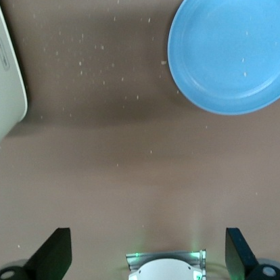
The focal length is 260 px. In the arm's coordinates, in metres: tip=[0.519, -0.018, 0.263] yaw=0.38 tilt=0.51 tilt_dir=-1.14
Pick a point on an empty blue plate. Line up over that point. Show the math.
Empty blue plate: pixel (245, 39)
Going straight down, the gripper lands at: (152, 73)
Error right in the picture ≈ 0.131 m
Error up in the picture ≈ 0.045 m
Picture right, in the arm's axes = (cos(yaw), sin(yaw)) = (cos(0.38), sin(0.38)) = (0.929, 0.371)
Picture up, in the arm's axes = (-sin(yaw), cos(yaw)) = (-0.371, 0.929)
Move = error right · picture right + error up · picture up = 0.131 · (0.929, 0.371) + 0.045 · (-0.371, 0.929) = (0.105, 0.090) m
New position = tip + move = (0.519, -0.018) + (0.105, 0.090) = (0.624, 0.072) m
Length of the move = √(0.105² + 0.090²) = 0.138 m
Already lined up (within 0.02 m)? 0.138 ≥ 0.02, so no
